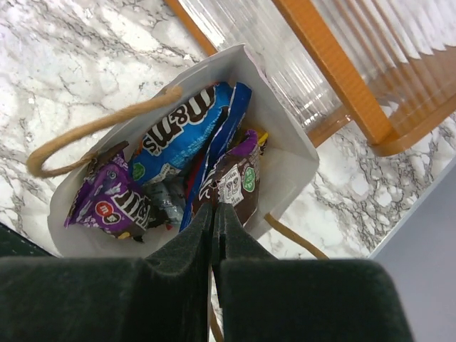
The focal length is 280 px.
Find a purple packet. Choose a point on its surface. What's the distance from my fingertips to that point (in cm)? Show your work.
Where the fingertips would meet: pixel (216, 206), depth ≈ 14.9 cm
Purple packet: pixel (110, 203), depth ≈ 17.7 cm
Forward = object depth - fingertip depth = 17.7 - 14.9 = 2.8 cm
Right of the fingertips ≈ -6.9 cm
Down from the fingertips ≈ 0.1 cm
Total distance = √(forward² + right² + down²) = √(2.8² + (-6.9)² + 0.1²) = 7.4 cm
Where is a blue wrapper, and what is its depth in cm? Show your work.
Pixel: (172, 142)
Edge pixels: (166, 117), (199, 150)
Size in pixels = √((199 - 166)² + (150 - 117)²) = 47 px
Real size ≈ 3.4 cm
Distance from the camera = focal length × real size / size in pixels = 280 × 3.4 / 47 = 20.3 cm
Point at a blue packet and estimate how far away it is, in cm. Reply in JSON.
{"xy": [241, 96], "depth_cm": 18.9}
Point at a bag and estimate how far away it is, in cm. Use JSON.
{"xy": [87, 242], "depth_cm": 18.3}
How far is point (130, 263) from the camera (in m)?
0.034
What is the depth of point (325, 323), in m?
0.030
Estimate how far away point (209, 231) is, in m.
0.103
